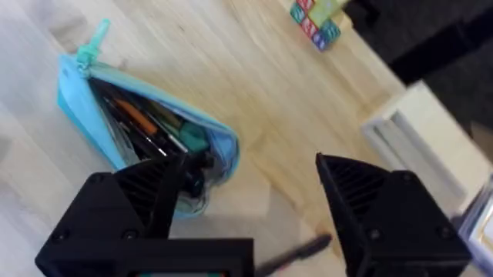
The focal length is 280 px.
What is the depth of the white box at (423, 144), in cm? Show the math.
Actual size ≈ 18.2 cm
Opposite edges: (390, 104), (470, 200)
Size in the image = √((470 - 390)² + (200 - 104)²) = 125 px
Depth = focal length · actual size / size in the image = 280 · 18.2 / 125 = 40.8 cm
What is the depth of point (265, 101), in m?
0.423
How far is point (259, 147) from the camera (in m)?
0.402
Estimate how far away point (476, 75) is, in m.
1.908
